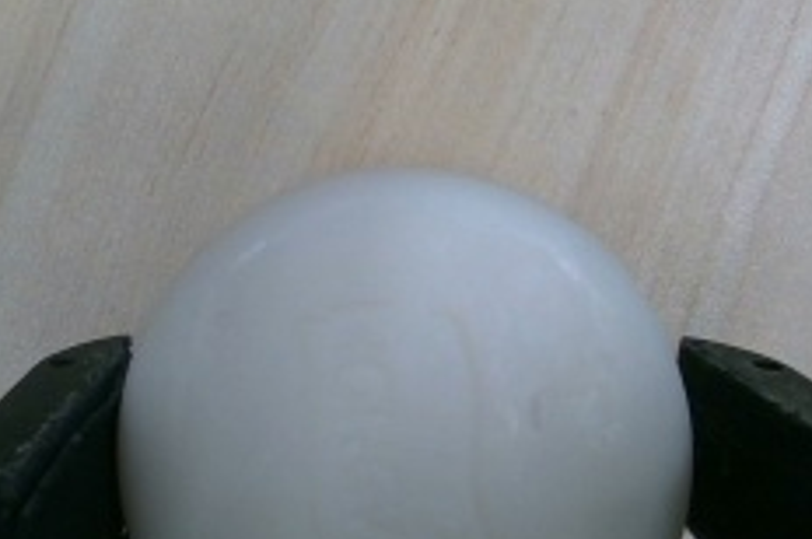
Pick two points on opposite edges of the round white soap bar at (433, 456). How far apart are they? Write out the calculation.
Real span ≈ 5.8 cm
Edges: (124, 456), (687, 456)
Span in pixels = 687 - 124 = 563 px
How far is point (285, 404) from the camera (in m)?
0.072
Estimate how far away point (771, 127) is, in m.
0.113
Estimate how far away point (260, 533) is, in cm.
7.2
